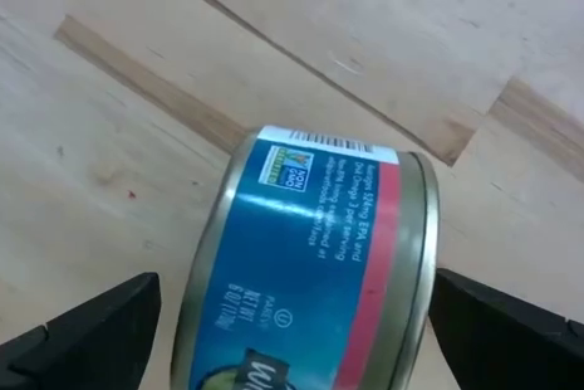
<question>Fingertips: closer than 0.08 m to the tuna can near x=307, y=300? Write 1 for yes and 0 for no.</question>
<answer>1</answer>
